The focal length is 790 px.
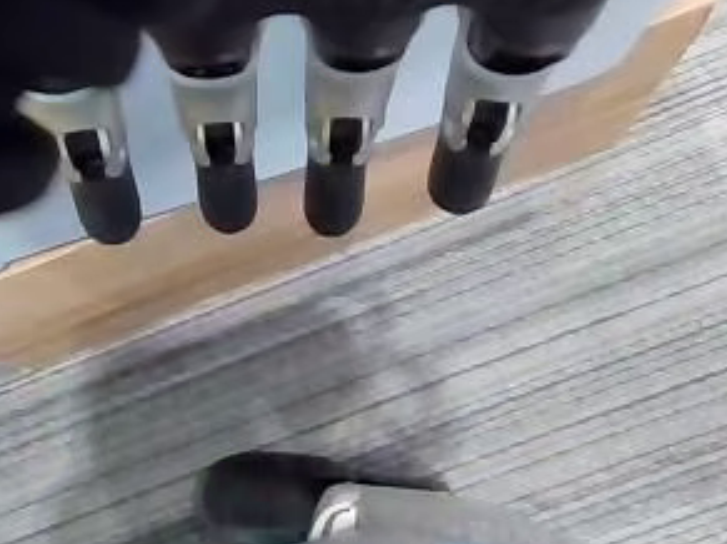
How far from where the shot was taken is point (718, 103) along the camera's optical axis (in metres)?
0.605

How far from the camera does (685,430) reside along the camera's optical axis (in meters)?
0.565

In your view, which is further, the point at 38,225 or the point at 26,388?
the point at 26,388

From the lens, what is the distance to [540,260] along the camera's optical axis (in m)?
0.590

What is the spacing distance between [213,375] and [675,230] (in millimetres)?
343

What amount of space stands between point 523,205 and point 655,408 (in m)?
0.162

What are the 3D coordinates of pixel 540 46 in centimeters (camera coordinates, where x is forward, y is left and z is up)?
(14.1, -2.9, 3.9)

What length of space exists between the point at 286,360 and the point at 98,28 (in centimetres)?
51.5

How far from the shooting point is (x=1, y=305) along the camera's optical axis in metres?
0.465

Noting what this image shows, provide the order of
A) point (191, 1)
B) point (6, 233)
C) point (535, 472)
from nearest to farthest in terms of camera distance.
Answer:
point (191, 1) < point (6, 233) < point (535, 472)

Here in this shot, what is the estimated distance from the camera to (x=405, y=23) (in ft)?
0.416

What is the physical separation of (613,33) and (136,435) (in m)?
0.417

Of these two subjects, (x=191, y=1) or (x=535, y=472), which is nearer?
(x=191, y=1)

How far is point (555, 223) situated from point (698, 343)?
12.0 centimetres

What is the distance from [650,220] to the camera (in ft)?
1.945

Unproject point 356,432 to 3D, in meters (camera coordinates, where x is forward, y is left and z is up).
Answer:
(0.575, 0.007, -0.116)

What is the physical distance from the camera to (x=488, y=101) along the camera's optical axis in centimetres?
17.9

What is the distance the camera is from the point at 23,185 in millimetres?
88

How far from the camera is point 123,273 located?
1.617 feet

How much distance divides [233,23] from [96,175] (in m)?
0.090

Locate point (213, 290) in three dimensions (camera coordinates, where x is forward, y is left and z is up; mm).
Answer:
(588, 114, -15)

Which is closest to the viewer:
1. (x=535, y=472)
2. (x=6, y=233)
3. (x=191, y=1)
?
(x=191, y=1)
